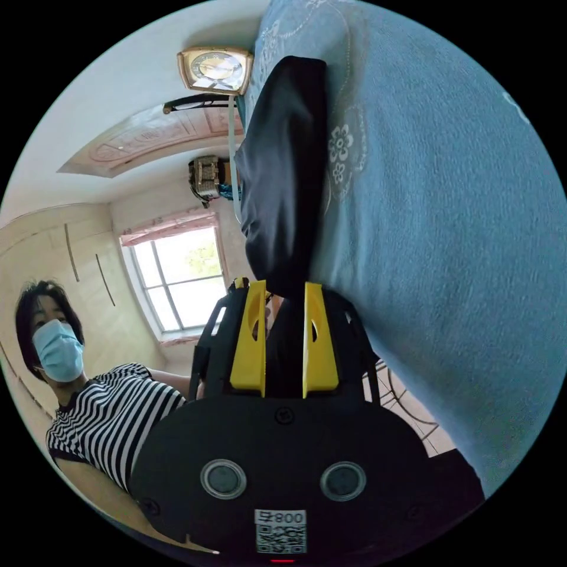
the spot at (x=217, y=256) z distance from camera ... 3.52 m
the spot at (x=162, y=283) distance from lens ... 3.56 m
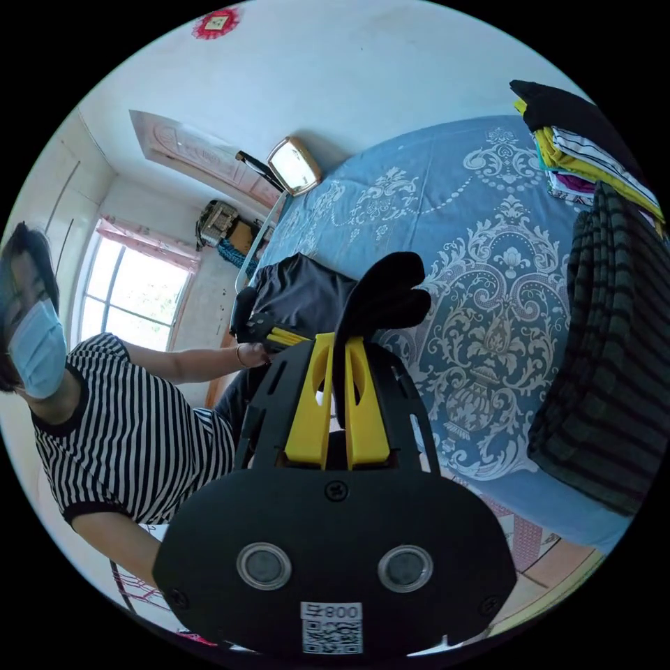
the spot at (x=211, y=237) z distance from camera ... 2.31 m
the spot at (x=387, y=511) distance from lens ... 0.04 m
